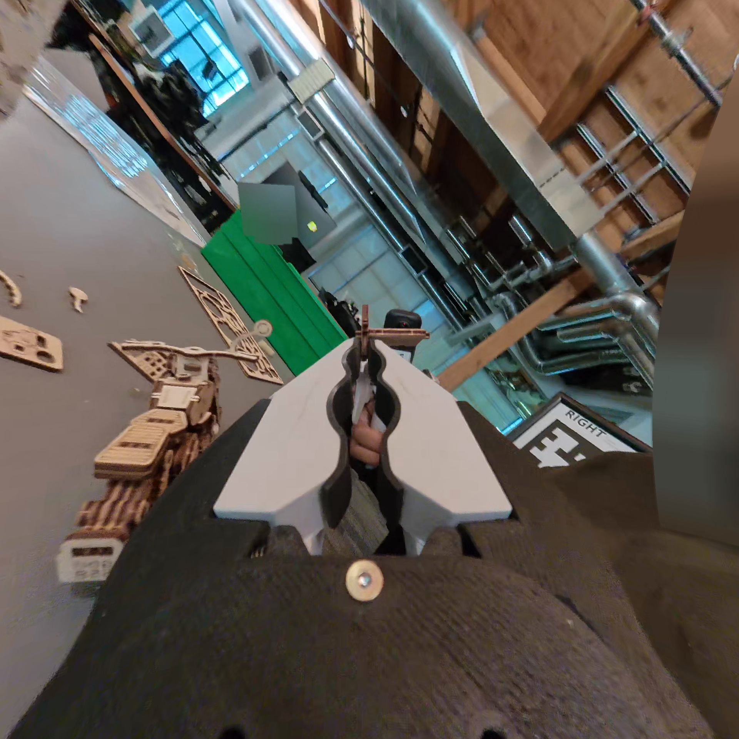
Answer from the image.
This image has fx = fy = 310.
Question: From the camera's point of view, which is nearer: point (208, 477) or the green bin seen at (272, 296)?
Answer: point (208, 477)

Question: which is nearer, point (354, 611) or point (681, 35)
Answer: point (354, 611)

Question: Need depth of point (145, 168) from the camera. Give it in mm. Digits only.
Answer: 566

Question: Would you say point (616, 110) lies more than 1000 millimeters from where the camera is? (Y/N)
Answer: Y.

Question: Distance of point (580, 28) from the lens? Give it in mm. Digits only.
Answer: 2218

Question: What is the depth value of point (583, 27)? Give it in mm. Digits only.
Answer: 2199

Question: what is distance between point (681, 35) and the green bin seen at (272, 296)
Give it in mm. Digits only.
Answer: 2340

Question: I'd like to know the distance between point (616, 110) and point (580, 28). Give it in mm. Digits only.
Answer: 616

